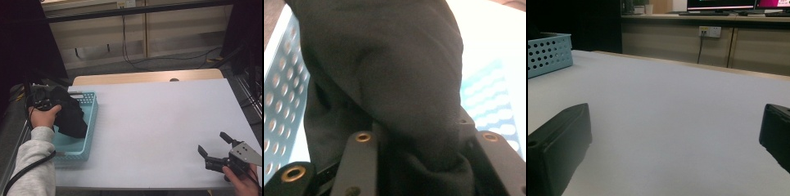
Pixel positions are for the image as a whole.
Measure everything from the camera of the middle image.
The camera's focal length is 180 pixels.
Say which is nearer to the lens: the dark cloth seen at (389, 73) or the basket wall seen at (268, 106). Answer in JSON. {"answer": "dark cloth"}
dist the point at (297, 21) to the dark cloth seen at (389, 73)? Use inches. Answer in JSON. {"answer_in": 4.9}
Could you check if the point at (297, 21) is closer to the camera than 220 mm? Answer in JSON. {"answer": true}
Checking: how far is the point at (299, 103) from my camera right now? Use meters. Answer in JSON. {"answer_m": 0.182}
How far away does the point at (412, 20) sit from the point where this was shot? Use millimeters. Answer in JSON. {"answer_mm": 82}
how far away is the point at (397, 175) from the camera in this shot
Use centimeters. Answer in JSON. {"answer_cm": 6.7}
